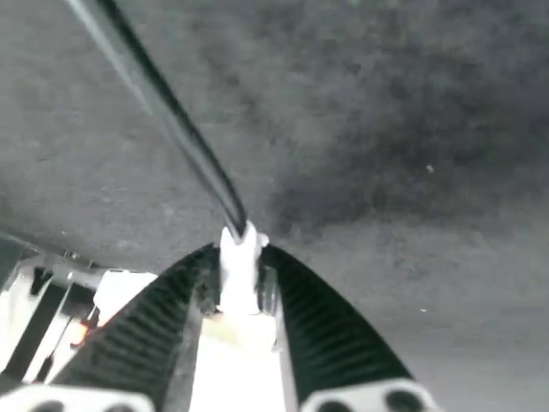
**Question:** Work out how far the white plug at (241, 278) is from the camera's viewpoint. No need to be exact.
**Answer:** 12 centimetres.

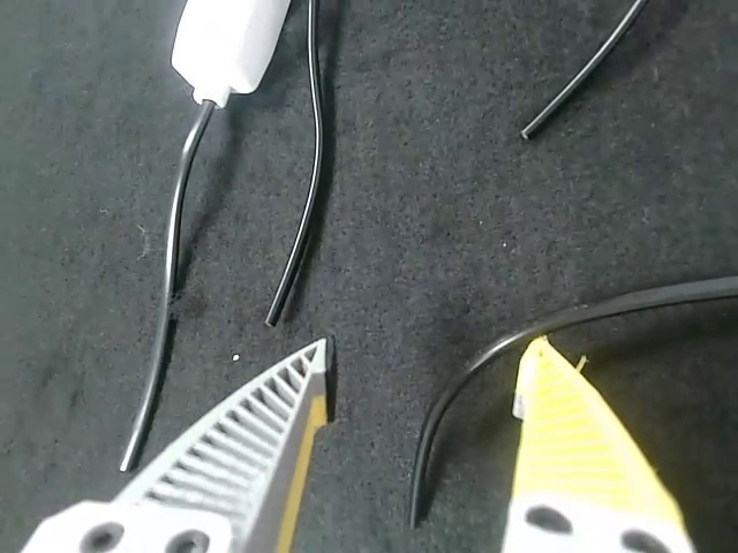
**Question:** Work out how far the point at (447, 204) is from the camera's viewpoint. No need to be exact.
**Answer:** 16 centimetres.

